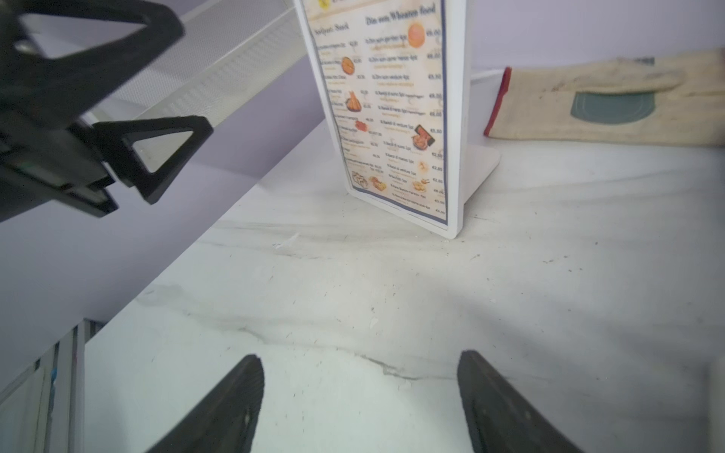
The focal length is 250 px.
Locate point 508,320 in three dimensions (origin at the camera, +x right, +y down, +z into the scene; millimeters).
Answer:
(121, 75, 205)

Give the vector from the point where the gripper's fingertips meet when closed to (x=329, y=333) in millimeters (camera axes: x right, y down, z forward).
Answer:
(-29, 53, 157)

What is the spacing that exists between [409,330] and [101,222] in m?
0.467

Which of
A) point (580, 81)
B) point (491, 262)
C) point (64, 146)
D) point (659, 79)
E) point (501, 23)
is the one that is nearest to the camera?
point (64, 146)

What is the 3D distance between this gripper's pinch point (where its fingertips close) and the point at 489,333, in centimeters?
15.5

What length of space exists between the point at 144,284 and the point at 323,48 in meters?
0.477

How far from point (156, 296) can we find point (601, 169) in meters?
0.583

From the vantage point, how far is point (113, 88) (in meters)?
0.114

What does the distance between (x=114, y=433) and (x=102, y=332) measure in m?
0.170

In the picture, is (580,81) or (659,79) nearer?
(659,79)

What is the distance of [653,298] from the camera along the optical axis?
18.1 cm

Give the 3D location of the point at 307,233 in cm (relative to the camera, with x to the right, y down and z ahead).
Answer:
(-7.0, 1.6, 34.8)

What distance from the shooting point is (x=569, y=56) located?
0.369 m

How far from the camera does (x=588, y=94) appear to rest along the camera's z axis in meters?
0.300

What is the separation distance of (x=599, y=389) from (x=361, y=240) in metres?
0.224

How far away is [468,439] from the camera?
0.172 m

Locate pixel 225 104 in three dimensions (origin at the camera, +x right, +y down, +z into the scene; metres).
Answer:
(-0.166, -0.138, 0.320)

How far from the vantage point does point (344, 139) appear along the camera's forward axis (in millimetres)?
295

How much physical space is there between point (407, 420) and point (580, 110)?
35.3 centimetres

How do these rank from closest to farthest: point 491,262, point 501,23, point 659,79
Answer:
point 491,262, point 659,79, point 501,23

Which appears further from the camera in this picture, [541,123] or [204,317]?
[204,317]

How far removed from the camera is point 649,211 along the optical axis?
214mm

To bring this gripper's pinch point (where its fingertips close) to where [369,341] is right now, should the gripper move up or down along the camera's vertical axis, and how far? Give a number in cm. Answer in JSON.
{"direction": "down", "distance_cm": 5.2}

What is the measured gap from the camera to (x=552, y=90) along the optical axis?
32.3 cm

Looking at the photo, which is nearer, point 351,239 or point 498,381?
point 498,381

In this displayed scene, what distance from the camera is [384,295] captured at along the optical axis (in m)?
0.255

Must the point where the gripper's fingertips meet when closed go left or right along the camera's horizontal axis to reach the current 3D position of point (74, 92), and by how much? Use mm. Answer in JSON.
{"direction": "left", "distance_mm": 113}
